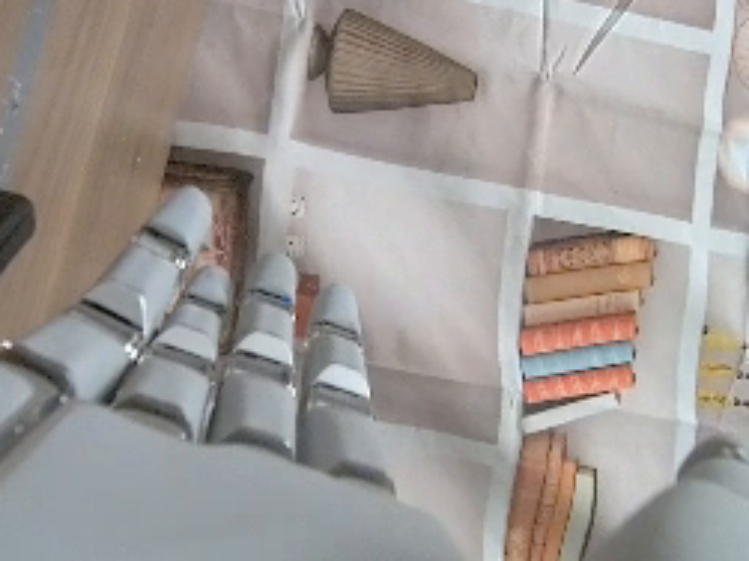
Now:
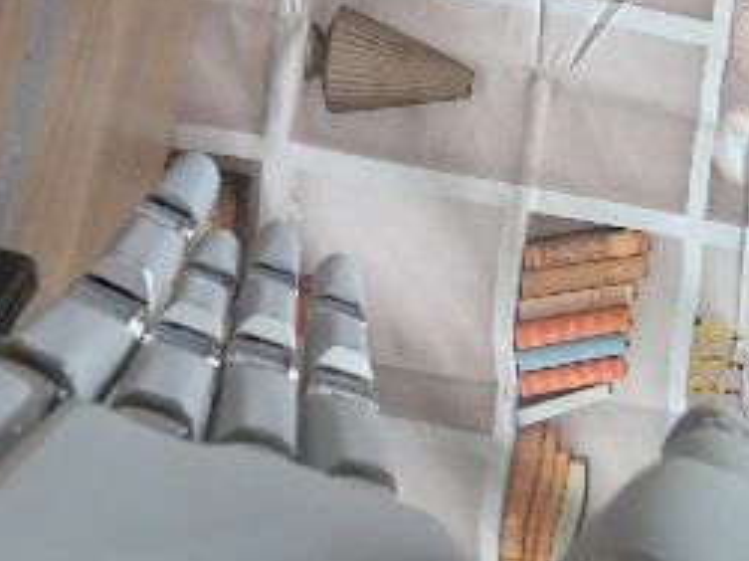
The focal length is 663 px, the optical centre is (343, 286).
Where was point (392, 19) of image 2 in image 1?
[397, 22]
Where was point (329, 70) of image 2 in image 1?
[333, 70]
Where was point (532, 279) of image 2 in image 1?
[537, 284]
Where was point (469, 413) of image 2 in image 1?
[474, 419]
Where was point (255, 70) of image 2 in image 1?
[259, 69]
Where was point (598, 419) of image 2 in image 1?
[605, 428]
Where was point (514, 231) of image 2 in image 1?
[518, 234]
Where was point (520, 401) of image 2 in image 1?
[526, 408]
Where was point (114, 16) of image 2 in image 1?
out of view
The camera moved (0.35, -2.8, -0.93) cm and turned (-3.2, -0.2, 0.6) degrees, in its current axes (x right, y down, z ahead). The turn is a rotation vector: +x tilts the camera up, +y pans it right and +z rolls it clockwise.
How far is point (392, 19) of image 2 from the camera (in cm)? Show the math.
Same point in image 1: (397, 22)
Lens distortion: small, but non-square pixels can throw off triangulation
Depth ≈ 51.5 cm
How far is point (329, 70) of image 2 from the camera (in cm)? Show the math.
Same point in image 1: (333, 70)
Lens distortion: small, but non-square pixels can throw off triangulation
Depth ≈ 51.1 cm
